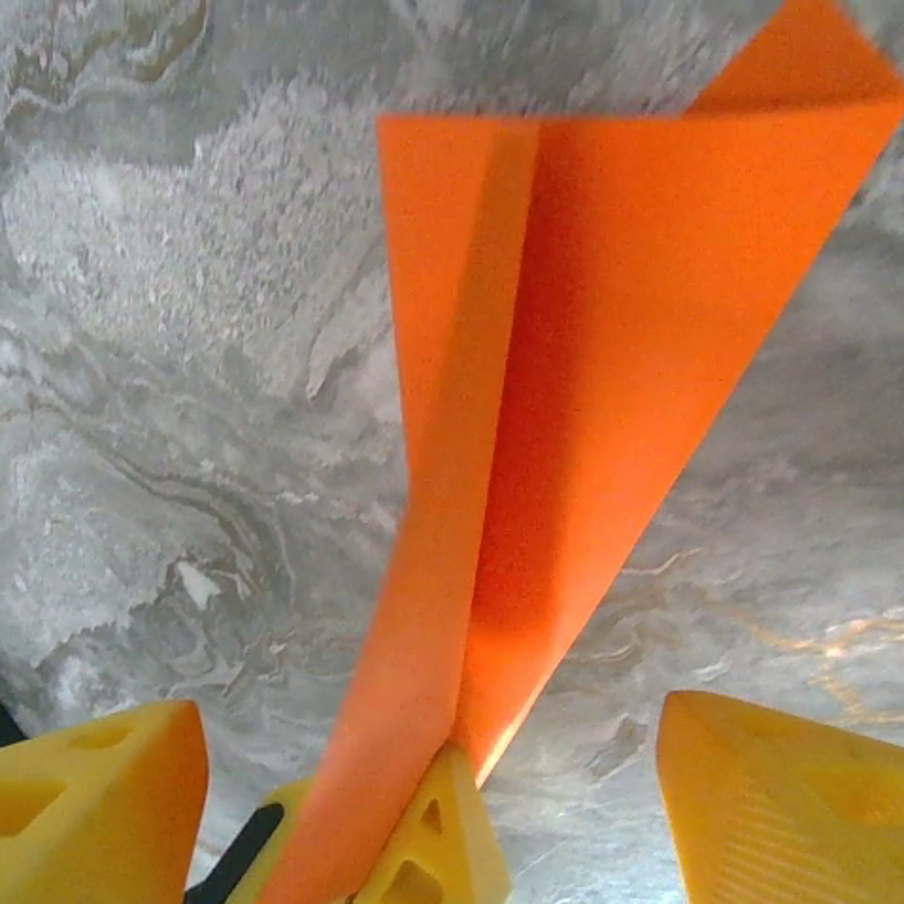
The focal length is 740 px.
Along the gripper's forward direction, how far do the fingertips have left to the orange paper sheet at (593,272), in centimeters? 3.8 centimeters.
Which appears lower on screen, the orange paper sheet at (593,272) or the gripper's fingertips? The gripper's fingertips.
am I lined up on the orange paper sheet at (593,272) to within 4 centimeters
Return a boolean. False
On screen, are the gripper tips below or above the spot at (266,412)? Below.
